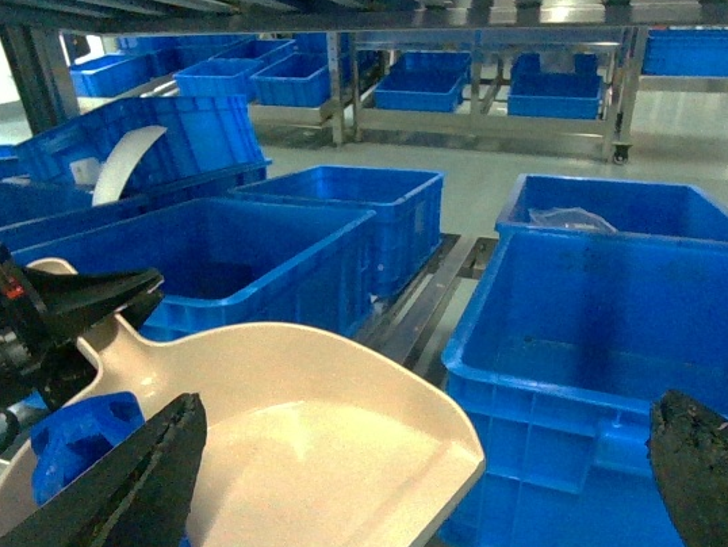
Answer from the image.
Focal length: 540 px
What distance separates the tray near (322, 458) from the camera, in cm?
about 31.0 cm
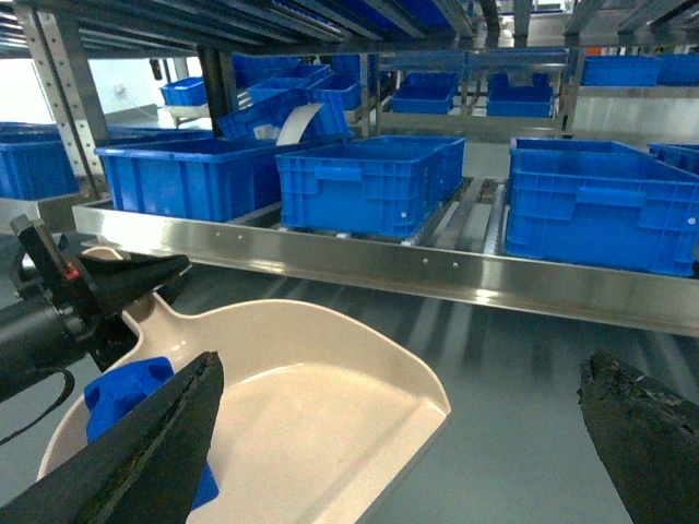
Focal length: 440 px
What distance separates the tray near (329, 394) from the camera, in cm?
about 32.2 cm
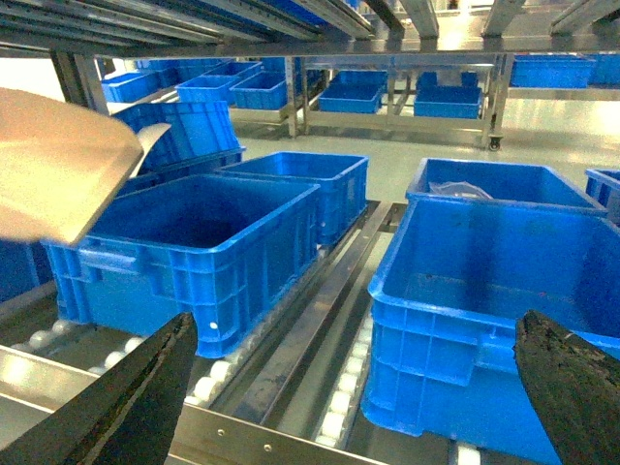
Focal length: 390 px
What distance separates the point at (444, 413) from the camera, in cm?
about 40.5 cm
